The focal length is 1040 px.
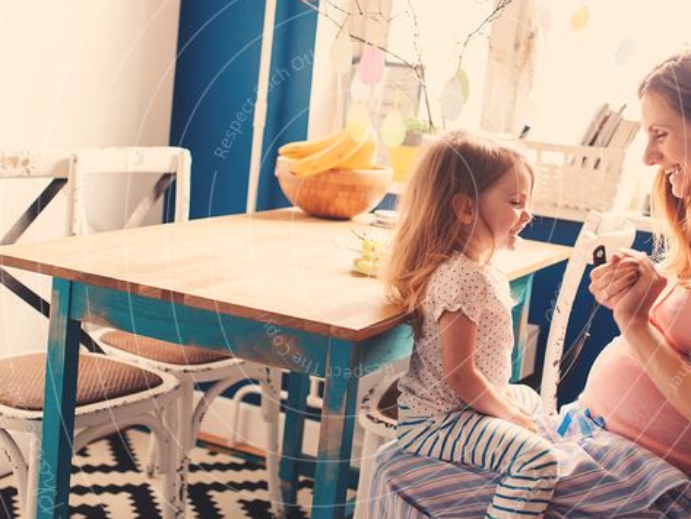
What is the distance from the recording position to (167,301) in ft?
4.35

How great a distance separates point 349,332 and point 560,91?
129 cm

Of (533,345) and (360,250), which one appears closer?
(360,250)

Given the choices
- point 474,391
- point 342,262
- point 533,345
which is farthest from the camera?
point 533,345

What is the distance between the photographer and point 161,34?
2.46 metres

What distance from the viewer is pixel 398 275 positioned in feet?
4.48

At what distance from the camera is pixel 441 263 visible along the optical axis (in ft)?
4.41

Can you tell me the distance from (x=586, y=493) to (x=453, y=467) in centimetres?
17

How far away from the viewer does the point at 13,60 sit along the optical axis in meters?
2.07

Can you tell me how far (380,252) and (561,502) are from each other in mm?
538

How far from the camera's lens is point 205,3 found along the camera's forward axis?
8.11ft

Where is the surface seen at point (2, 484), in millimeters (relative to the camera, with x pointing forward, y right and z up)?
(2185, -713, -468)

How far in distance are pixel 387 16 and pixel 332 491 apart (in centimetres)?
143

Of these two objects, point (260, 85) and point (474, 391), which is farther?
point (260, 85)

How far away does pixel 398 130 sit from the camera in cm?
237

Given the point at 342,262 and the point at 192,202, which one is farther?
the point at 192,202

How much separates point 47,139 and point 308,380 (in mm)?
764

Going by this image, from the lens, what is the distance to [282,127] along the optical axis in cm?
250

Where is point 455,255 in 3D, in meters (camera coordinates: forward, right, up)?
(1.36, 0.14, 0.01)

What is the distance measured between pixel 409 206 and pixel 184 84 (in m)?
1.27

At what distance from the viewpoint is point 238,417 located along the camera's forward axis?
8.37 feet

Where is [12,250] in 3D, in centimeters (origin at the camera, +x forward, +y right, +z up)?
(141, -45, 1)

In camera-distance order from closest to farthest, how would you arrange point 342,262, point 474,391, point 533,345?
point 474,391 → point 342,262 → point 533,345
